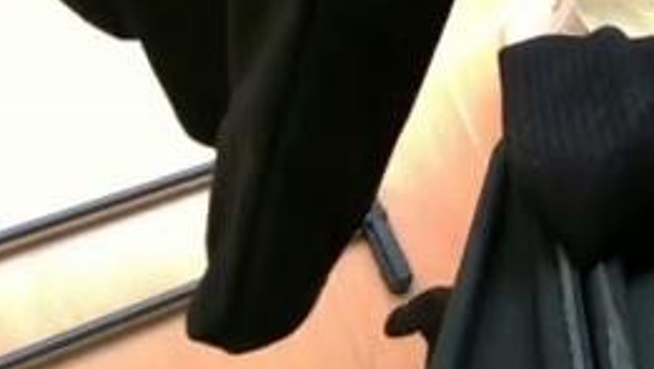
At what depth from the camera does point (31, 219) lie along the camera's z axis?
4.027 ft

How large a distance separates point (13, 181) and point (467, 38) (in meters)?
0.762

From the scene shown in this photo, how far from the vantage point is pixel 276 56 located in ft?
1.152

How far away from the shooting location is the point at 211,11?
51.0 centimetres

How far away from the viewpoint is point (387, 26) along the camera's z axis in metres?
0.332

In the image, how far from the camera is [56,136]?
1291mm

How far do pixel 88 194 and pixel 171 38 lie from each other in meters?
0.753

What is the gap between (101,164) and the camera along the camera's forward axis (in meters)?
1.285

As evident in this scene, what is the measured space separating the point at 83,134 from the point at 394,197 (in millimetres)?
473

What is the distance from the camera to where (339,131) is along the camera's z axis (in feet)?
1.216

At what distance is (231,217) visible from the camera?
428 mm

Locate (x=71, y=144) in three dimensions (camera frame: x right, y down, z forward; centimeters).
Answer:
(-36.2, -5.9, 128.9)

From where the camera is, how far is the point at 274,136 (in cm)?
37.3

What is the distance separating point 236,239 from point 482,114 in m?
1.048

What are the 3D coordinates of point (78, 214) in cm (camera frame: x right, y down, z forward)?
(-33.8, 4.2, 123.9)

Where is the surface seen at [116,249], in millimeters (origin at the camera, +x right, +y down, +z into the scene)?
(-290, 93, 1246)
